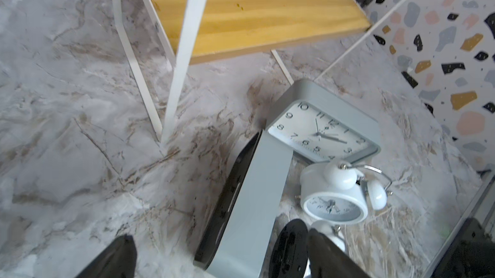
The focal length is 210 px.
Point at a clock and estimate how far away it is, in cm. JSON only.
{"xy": [326, 129], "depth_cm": 30.9}
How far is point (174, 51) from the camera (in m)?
0.159
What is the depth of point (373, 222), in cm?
36.3
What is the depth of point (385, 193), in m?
0.264
